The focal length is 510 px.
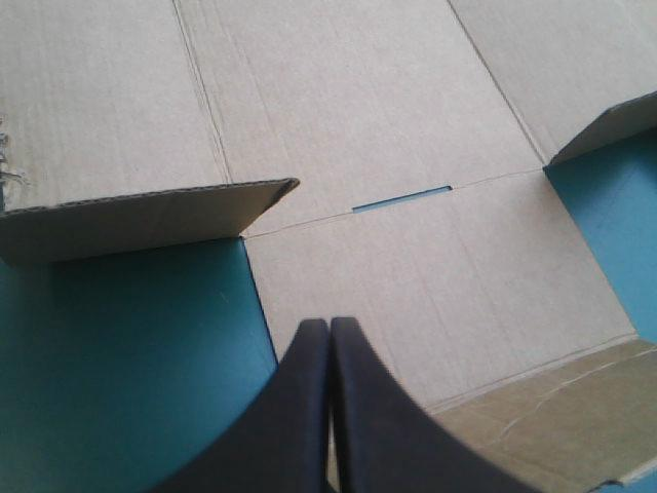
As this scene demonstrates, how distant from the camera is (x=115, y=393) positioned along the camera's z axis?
8.20 inches

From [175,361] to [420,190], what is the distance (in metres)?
0.151

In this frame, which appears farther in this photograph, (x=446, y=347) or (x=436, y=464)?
(x=446, y=347)

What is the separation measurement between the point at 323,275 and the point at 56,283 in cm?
11.9

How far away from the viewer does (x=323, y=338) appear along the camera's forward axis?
0.339ft

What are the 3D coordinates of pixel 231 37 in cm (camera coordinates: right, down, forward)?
(-5.5, -10.9, 30.2)

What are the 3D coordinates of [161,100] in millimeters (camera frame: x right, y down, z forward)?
(-87, -65, 273)

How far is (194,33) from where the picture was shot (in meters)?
0.299

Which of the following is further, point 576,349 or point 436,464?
point 576,349

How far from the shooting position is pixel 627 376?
0.686 ft

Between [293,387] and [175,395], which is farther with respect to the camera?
[175,395]

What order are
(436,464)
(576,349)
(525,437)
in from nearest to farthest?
(436,464), (525,437), (576,349)

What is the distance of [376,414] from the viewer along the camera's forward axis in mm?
77

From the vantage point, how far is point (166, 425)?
0.676ft

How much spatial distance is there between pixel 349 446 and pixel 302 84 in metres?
0.253

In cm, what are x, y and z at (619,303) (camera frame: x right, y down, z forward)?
(15.2, 4.2, 26.4)

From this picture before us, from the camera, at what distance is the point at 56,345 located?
8.39 inches

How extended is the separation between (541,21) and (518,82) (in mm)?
64

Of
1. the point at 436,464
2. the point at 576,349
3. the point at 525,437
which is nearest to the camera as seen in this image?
the point at 436,464

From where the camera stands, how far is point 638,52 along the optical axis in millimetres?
351

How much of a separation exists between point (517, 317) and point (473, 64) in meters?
0.165

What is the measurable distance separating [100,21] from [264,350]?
0.680ft

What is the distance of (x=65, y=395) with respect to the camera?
205 millimetres
